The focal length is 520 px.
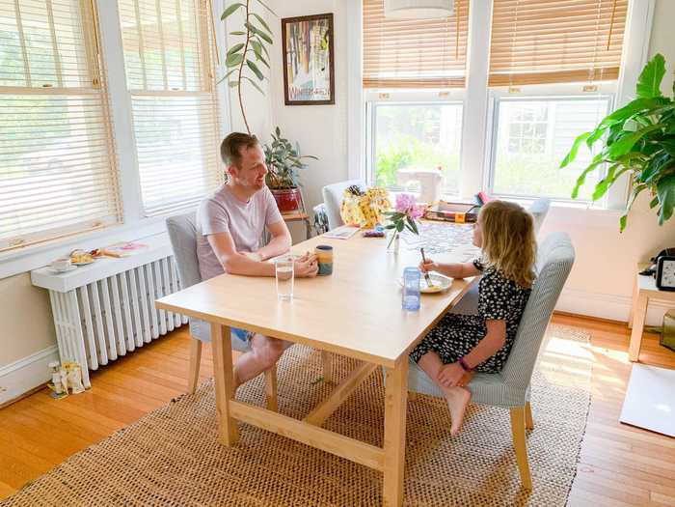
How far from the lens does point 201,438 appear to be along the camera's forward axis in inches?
86.8

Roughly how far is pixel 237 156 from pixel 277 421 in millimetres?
1086

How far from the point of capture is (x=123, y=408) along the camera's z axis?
2.46 metres

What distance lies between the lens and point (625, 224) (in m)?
3.06

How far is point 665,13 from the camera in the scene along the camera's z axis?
2891 mm

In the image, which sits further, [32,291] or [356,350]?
[32,291]

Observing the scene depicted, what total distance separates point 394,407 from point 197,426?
1.09 metres

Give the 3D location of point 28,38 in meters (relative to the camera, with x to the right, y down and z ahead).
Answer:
(-1.47, -1.03, 2.48)

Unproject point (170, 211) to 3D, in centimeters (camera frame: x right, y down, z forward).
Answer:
(-109, -27, 339)

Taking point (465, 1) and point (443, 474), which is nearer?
point (443, 474)

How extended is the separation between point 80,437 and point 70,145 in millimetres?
1486

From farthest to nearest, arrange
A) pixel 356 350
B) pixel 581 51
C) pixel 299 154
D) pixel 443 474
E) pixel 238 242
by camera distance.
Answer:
pixel 299 154
pixel 581 51
pixel 238 242
pixel 443 474
pixel 356 350

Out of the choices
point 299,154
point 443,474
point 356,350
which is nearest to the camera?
point 356,350

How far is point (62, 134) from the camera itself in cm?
270

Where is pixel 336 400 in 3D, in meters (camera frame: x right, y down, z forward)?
(-0.01, 0.60, 2.14)

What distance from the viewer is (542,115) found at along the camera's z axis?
3.39m

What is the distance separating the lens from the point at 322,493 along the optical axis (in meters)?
1.88

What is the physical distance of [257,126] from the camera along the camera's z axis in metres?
4.04

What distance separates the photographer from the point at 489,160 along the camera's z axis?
141 inches

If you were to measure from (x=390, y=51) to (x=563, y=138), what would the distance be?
1313 millimetres

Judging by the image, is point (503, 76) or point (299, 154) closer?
point (503, 76)

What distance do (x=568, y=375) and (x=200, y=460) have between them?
1.88m

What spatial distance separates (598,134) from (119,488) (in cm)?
289
